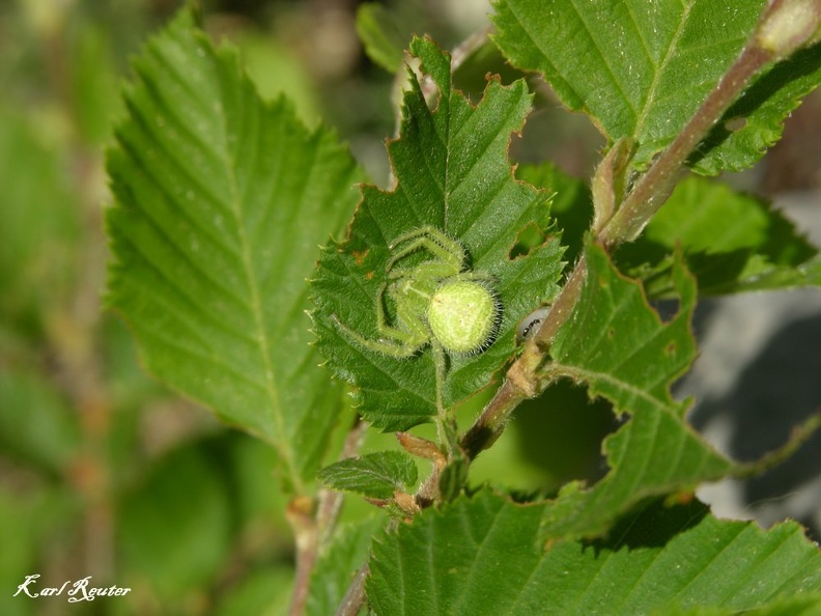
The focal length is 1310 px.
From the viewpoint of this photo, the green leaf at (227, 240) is 10.7 centimetres away.
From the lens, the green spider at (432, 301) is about 8.6 centimetres away.
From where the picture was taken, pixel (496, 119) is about 8.4 centimetres away.
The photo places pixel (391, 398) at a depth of 8.4 centimetres.
